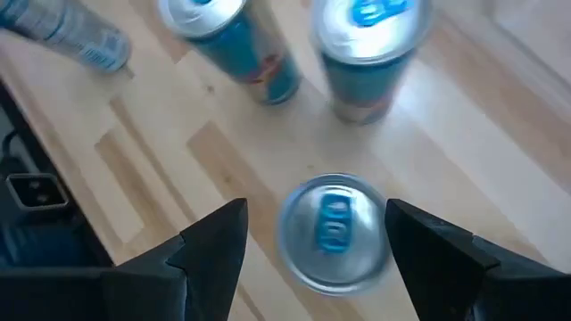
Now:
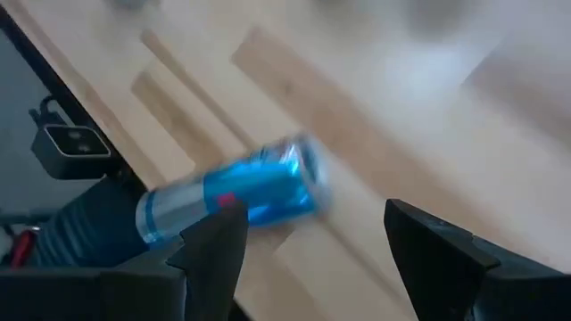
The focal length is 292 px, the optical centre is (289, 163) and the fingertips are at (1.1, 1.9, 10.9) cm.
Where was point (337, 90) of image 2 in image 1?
[265, 189]
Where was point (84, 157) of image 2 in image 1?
[41, 208]
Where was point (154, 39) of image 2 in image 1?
[122, 107]
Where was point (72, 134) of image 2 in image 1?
[33, 183]
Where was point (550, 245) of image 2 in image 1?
out of view
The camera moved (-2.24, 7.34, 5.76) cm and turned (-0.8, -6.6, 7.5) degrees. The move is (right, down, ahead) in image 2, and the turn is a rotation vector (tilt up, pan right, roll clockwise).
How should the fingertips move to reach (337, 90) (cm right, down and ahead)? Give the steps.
In image 1: (265, 189)
Lens distortion: small
Corrected for the turn = (265, 189) rotated by (0.8, 6.6, -7.5) degrees = (302, 186)
Parallax in y = 186 - 90 = 96 px
Pixels from centre = 186 - 163 = 23 px
Depth = (focal length * move down - pixels from centre * move ahead) / parallax = (292 * 7.34 - 23 * 5.76) / 96 = (2143.28 - 132.48) / 96 = 2010.8 / 96 = 20.9 cm
Right of the camera = (x - centre x) * depth / focal length = (337 - 289) * 20.9 / 292 = 3.4 cm
Down from the camera = (y - centre y) * depth / focal length = (90 - 163) * 20.9 / 292 = -5.2 cm
Offset = (right, down, depth) - fingertips = (3.4, -5.2, 20.9) - (1.1, 1.9, 10.9) = (2.3, -7.1, 10.0) cm
Is that point where the fingertips would close? no
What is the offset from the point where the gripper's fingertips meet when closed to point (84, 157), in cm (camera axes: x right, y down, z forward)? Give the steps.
In image 1: (41, 208)
Lens distortion: small
Corrected for the turn = (41, 208) rotated by (0.8, 6.6, -7.5) degrees = (101, 227)
Parallax in y = 227 - 157 = 70 px
Pixels from centre = 227 - 163 = 64 px
Depth = (focal length * move down - pixels from centre * move ahead) / parallax = (292 * 7.34 - 64 * 5.76) / 70 = (2143.28 - 368.64) / 70 = 1774.64 / 70 = 25.4 cm
Right of the camera ~ -18.1 cm
Down from the camera ~ -0.5 cm
Offset = (right, down, depth) - fingertips = (-18.1, -0.5, 25.4) - (1.1, 1.9, 10.9) = (-19.2, -2.4, 14.5) cm
Is that point where the fingertips would close? no
